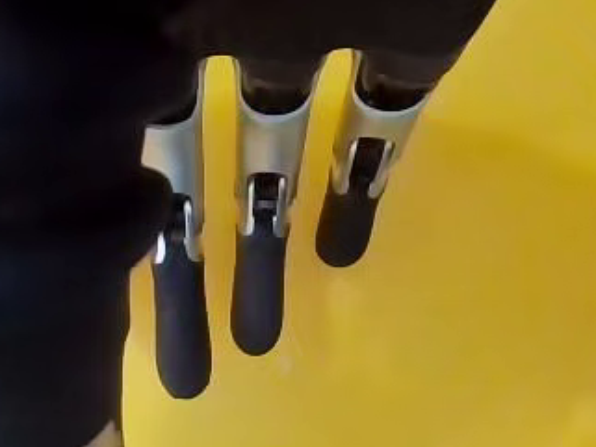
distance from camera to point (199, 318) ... 13 centimeters.
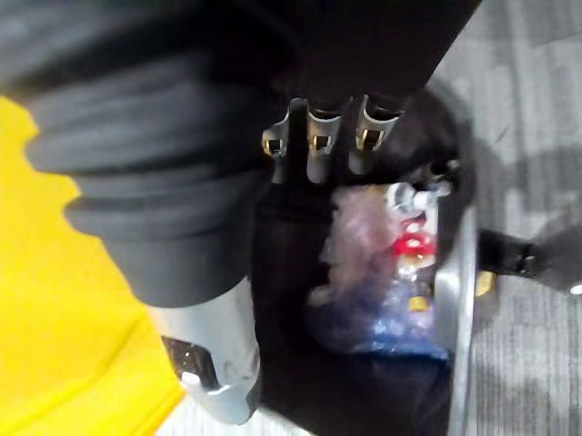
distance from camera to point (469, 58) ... 55 centimeters.
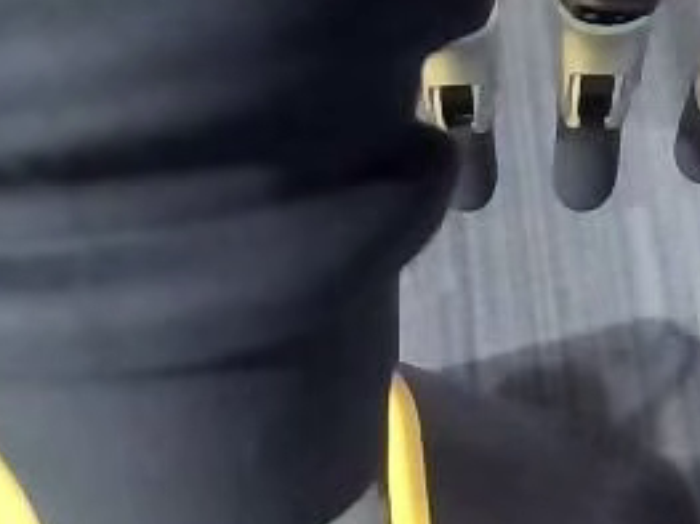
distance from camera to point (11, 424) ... 6 centimeters.
